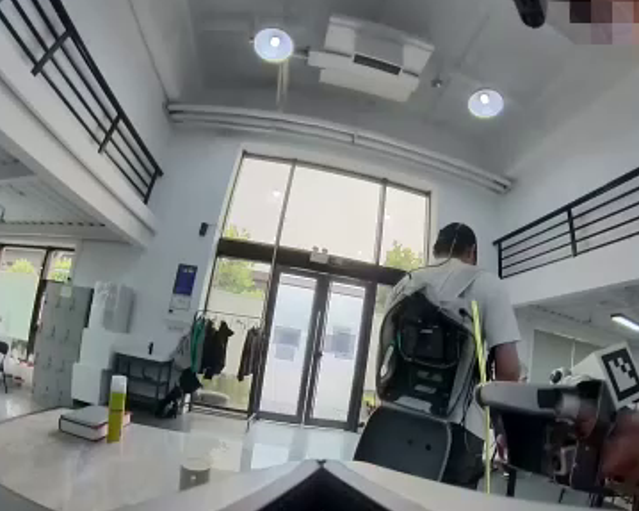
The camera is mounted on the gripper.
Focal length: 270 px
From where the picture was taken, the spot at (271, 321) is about 12.9 feet away.
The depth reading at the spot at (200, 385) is 10.3 feet.
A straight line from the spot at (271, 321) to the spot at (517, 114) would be 18.7 feet long.
